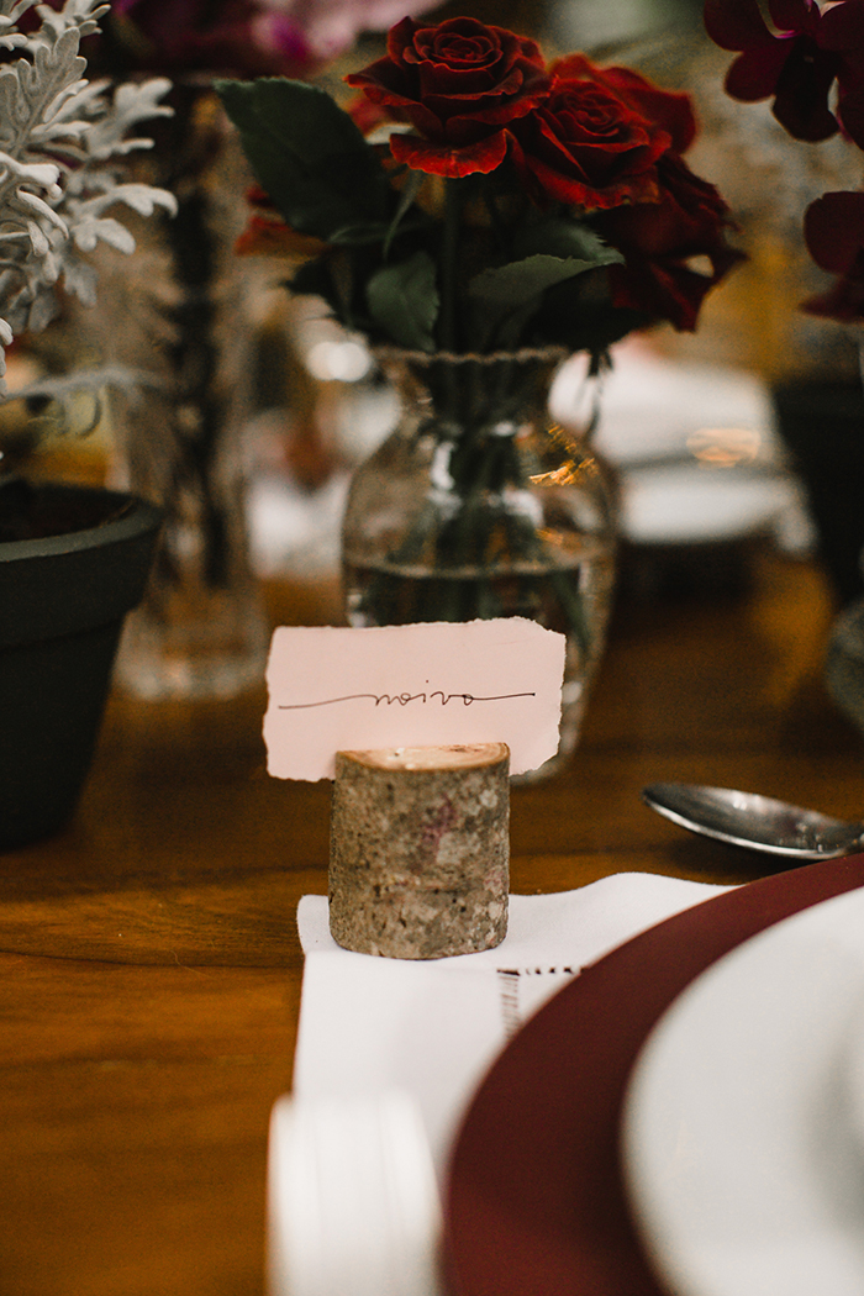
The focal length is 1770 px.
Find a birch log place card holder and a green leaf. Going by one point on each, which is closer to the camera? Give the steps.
Birch log place card holder: pixel (415, 768), depth ≈ 43.8 cm
Green leaf: pixel (307, 156), depth ≈ 51.9 cm
Comparison: 43.8 < 51.9
Closer to the camera: birch log place card holder
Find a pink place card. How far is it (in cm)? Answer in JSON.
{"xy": [412, 693], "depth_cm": 45.6}
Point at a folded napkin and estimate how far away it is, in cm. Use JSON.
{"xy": [457, 994], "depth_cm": 42.8}
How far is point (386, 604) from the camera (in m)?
0.565
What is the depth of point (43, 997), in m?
0.443
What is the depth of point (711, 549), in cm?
77.9
